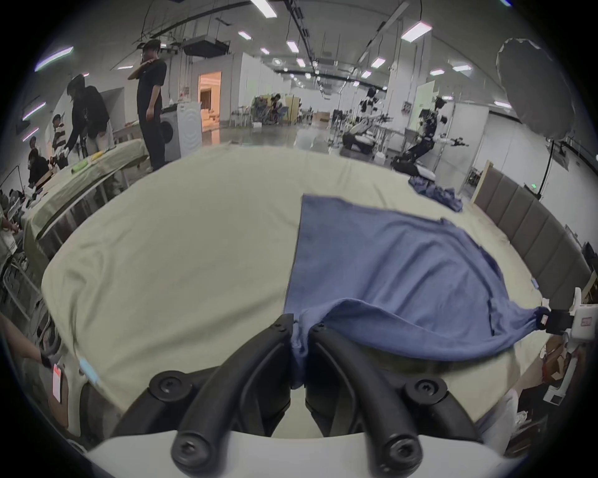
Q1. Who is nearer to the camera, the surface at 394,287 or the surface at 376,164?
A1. the surface at 394,287

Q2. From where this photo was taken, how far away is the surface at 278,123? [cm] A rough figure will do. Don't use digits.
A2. five hundred eighty-seven centimetres

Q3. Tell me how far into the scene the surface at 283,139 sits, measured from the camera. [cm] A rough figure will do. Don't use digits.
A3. three hundred seventy-five centimetres

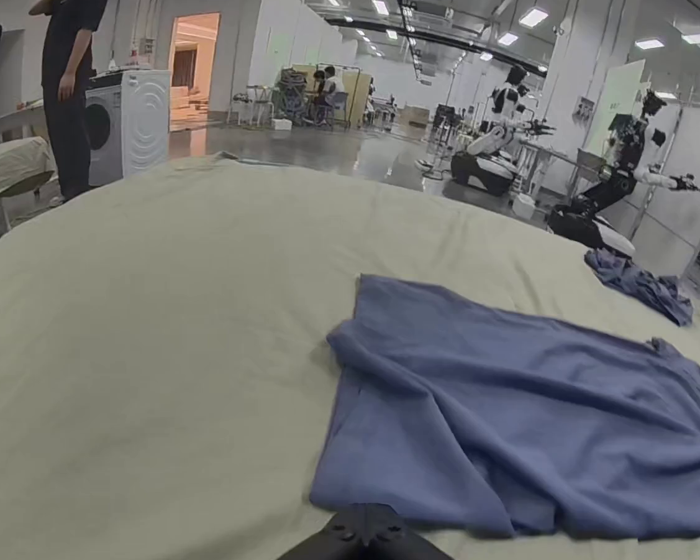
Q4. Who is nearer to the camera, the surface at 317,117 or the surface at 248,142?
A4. the surface at 248,142

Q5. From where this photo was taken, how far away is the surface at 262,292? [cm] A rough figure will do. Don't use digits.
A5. thirty-seven centimetres

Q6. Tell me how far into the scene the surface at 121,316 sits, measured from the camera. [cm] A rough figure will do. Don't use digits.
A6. thirty centimetres

